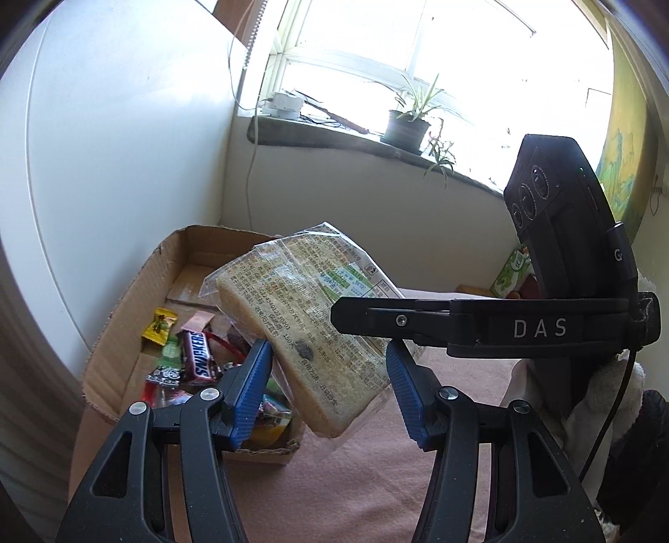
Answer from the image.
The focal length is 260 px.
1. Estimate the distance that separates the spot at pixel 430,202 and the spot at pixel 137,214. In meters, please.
0.772 meters
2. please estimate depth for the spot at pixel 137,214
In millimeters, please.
240 millimeters
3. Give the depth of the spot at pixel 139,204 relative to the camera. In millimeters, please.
239 millimeters
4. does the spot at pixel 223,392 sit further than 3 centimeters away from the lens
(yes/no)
Yes
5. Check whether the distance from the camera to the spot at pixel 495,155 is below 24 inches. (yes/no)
No
